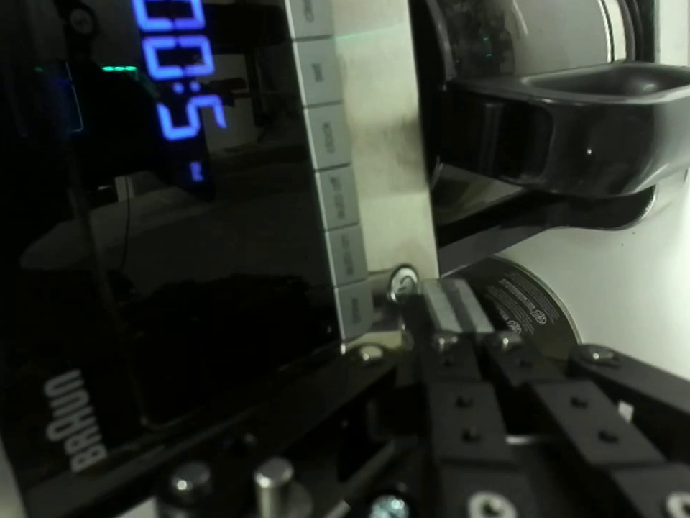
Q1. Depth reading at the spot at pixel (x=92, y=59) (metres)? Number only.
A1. 0.107

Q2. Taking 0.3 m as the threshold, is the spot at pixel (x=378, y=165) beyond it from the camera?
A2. no

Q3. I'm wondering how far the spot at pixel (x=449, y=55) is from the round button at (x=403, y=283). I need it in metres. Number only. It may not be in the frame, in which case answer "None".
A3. 0.084

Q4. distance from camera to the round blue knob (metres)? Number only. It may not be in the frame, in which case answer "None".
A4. None

